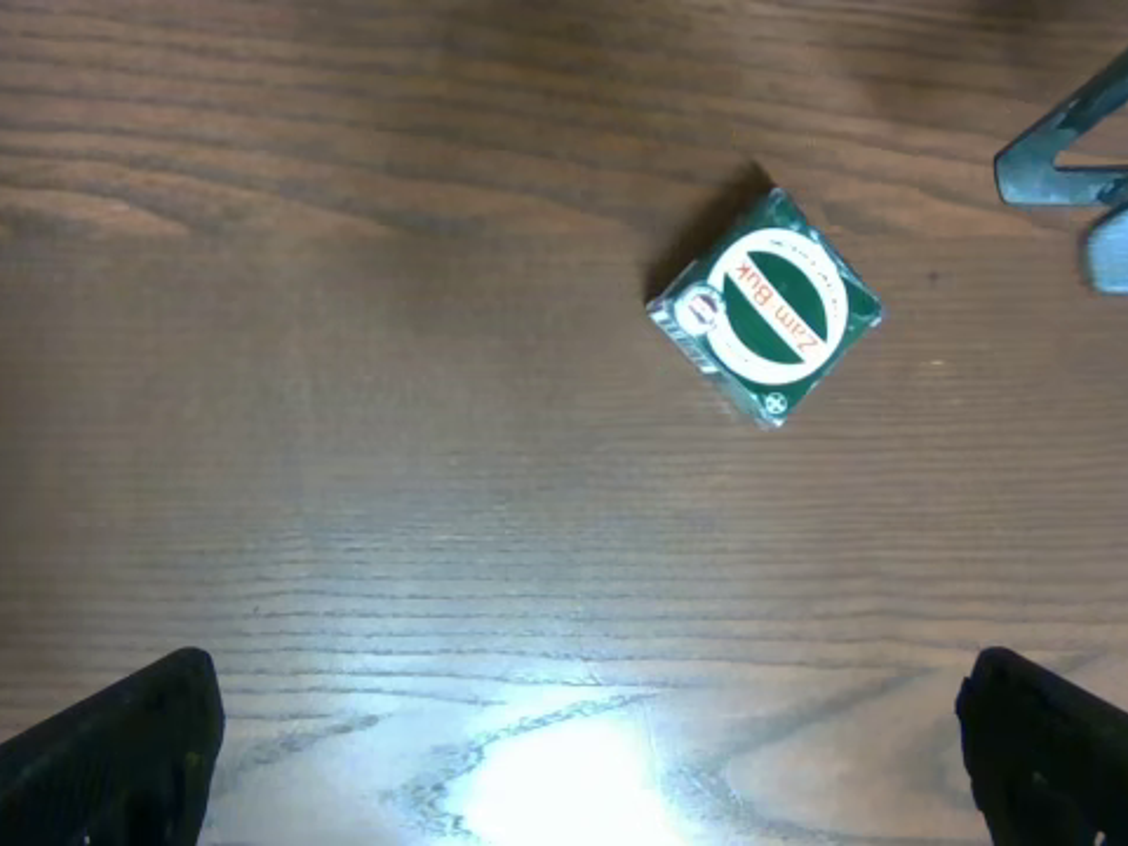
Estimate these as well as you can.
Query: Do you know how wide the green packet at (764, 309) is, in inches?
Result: 2.6 in, roughly.
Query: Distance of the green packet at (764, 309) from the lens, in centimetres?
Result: 27.6 cm.
